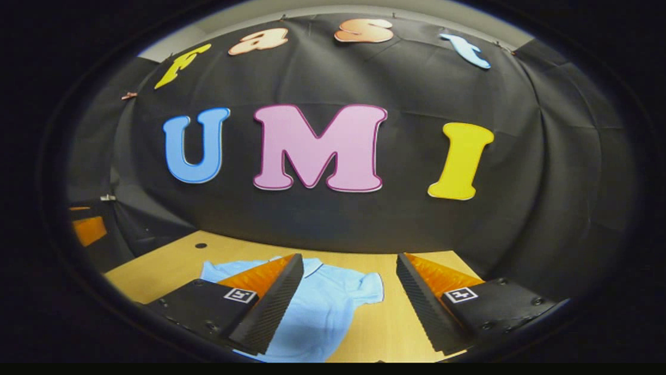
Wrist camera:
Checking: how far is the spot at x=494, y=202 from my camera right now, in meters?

Somewhere near 0.478m.

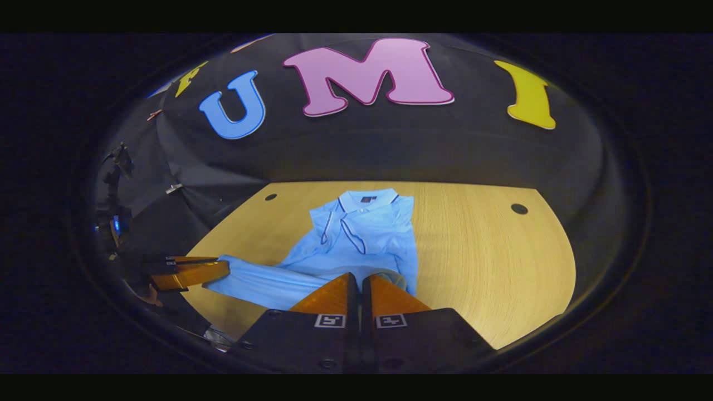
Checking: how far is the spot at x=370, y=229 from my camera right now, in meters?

Somewhere near 0.407m.

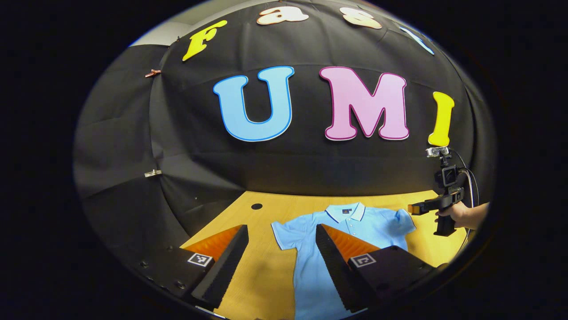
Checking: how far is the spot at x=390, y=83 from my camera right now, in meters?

Somewhere near 0.343m.

